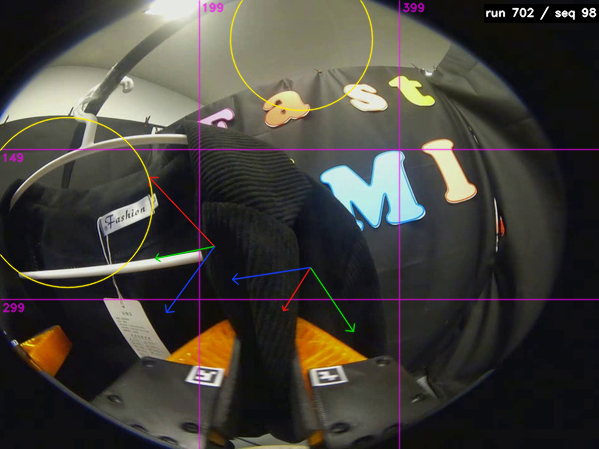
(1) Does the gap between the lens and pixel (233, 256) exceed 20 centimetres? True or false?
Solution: False
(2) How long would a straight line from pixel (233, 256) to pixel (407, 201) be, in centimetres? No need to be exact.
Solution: 75
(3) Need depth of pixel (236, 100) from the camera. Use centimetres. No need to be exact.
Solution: 91
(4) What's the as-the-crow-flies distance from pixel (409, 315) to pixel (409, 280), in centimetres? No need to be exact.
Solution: 16
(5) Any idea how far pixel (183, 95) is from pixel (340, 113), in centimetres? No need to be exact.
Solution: 235
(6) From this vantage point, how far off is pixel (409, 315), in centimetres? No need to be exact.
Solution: 64
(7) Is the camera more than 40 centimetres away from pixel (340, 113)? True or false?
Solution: True
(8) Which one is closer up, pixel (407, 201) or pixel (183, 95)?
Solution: pixel (407, 201)
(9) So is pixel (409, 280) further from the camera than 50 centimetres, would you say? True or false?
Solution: True
